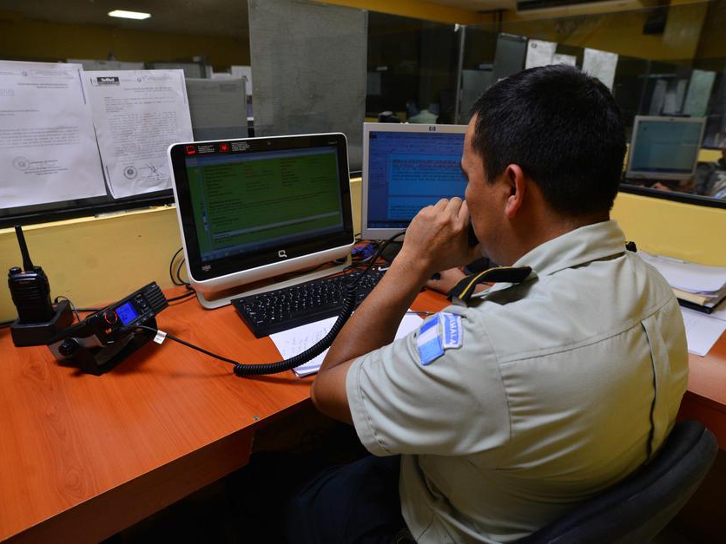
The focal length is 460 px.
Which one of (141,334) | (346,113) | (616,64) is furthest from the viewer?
(616,64)

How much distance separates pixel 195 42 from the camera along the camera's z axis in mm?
1800

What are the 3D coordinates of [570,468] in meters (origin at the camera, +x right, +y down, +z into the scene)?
(0.27, 0.25, 0.58)

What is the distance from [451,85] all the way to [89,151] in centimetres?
306

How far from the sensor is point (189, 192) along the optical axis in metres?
1.16

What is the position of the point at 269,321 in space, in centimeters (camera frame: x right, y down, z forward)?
(-23, 12, 114)

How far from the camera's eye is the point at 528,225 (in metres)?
0.74

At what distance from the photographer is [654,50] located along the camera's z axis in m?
4.19

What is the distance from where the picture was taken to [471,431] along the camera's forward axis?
579 mm

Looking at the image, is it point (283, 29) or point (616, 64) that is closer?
point (283, 29)

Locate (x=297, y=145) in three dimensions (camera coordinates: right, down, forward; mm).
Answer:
(-186, -360, 1305)

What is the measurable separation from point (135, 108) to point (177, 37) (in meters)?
0.84

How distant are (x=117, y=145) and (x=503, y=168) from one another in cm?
103

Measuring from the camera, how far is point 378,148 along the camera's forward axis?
57.7 inches

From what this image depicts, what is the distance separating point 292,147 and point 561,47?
2217mm

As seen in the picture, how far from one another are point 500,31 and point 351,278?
246 centimetres

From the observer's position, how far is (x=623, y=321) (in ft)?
1.98

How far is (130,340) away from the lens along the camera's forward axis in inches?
42.0

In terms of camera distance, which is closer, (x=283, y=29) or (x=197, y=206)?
(x=197, y=206)

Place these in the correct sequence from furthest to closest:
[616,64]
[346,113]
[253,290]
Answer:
[616,64] → [346,113] → [253,290]

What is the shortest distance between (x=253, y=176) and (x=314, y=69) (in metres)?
0.58

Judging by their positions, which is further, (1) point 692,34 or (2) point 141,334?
(1) point 692,34

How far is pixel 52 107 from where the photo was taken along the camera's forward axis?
113 cm
